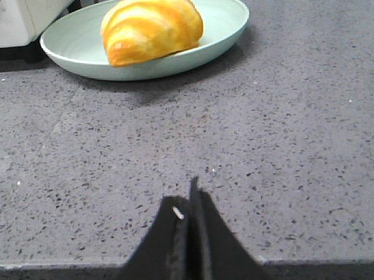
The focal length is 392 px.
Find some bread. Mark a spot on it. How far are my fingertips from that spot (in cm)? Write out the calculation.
Where the fingertips would meet: pixel (189, 225), depth ≈ 11.7 cm
Bread: pixel (151, 23), depth ≈ 28.2 cm
Forward = object depth − fingertip depth = 28.2 − 11.7 = 16.5 cm
Right of the fingertips ≈ -2.3 cm
Down from the fingertips ≈ -9.9 cm
Total distance = √(forward² + right² + down²) = √(16.5² + (-2.3)² + (-9.9)²) = 19.4 cm
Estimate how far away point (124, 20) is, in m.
0.281
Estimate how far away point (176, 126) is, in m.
0.268
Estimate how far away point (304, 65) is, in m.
0.322
